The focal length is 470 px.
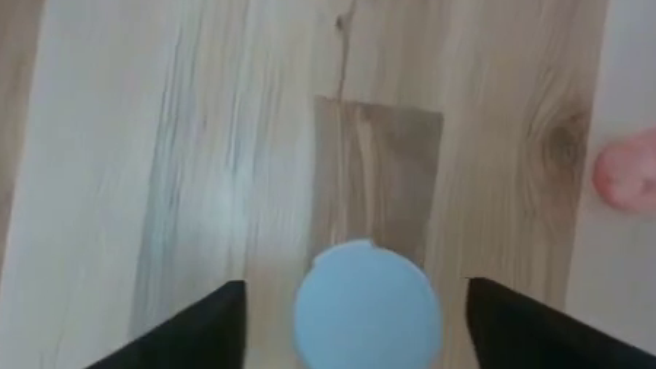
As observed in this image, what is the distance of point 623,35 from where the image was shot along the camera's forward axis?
0.495 feet

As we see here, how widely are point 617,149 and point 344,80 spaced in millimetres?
84

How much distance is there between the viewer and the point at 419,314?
3.18 inches

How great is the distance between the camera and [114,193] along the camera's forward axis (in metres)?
0.15

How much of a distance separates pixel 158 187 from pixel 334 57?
0.227 ft

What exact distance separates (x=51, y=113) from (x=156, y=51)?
0.04m

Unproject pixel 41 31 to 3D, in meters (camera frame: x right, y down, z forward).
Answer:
(-0.094, -0.050, 0.155)

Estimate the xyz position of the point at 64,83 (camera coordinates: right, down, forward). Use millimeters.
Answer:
(-86, -33, 153)

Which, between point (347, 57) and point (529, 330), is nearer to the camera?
point (529, 330)

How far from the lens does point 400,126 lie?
0.15m

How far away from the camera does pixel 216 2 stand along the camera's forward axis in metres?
0.15

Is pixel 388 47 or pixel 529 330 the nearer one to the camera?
pixel 529 330

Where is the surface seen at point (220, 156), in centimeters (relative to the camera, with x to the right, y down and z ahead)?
(-3.4, -0.9, 15.0)

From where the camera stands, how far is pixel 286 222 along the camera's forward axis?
5.80 inches

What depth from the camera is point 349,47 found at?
152 millimetres

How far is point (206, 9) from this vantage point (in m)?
0.15

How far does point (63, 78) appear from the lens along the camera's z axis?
0.15m

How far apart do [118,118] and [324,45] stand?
7.0cm

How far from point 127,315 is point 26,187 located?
0.175 ft

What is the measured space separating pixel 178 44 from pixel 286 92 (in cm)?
3.8

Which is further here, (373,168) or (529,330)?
(373,168)
